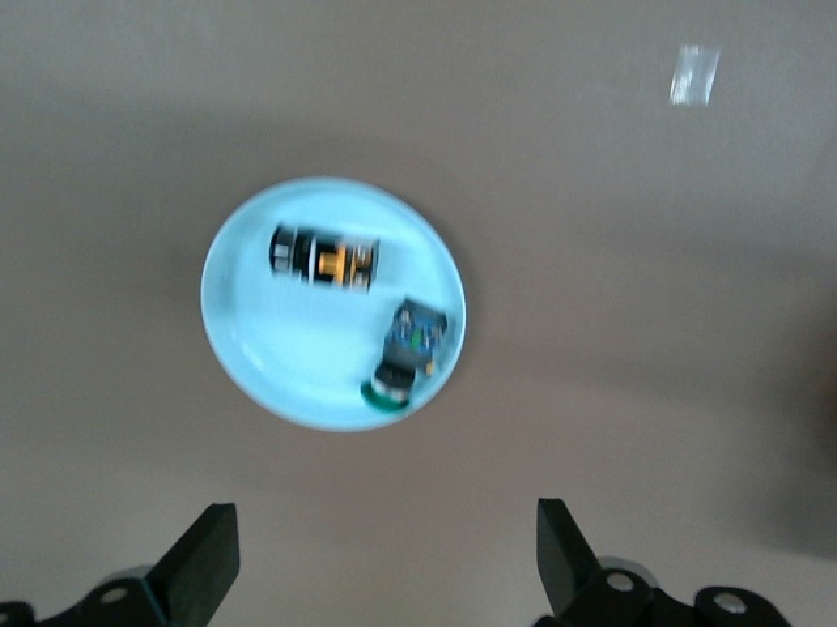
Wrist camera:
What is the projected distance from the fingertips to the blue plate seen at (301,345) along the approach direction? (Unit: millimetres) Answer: 219 mm.
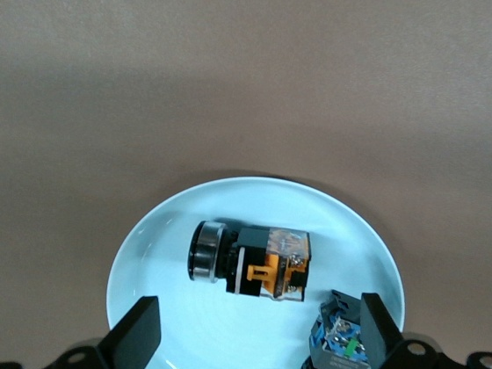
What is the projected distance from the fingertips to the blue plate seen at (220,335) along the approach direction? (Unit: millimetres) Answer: 62 mm.
